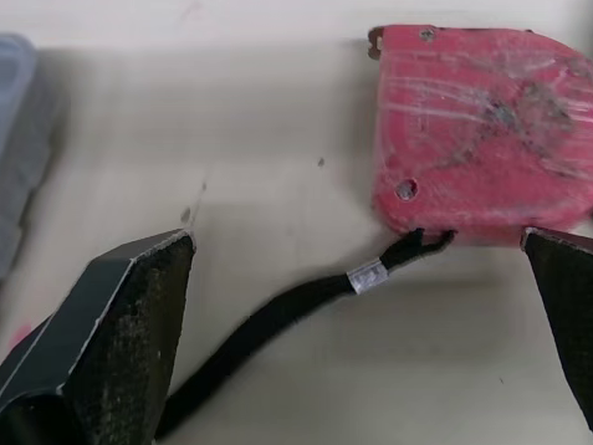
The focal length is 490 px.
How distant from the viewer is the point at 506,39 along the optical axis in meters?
0.12

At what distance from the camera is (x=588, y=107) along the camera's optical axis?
0.361 feet

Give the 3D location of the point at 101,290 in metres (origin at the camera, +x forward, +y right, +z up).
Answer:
(0.067, -0.027, -0.009)

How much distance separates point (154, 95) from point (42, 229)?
0.05 meters

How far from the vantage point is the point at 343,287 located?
11.3 centimetres

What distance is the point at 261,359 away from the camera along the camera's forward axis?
0.11 metres

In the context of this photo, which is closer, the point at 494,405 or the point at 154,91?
the point at 494,405

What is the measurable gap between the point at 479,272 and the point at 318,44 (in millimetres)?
84

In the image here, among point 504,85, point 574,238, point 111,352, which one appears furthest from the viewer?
point 504,85

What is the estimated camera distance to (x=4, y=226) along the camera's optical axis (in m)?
0.12

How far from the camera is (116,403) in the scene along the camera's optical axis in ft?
0.21

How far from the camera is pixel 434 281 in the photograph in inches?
4.36

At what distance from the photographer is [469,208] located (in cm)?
10.4

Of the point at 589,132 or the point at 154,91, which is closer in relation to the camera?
the point at 589,132

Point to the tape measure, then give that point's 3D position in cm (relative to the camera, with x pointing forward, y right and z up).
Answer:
(496,129), at (11.0, 4.6, 2.2)

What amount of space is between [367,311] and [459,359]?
2.2cm

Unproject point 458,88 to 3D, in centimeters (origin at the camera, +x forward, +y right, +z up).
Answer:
(11.6, 3.9, 3.3)
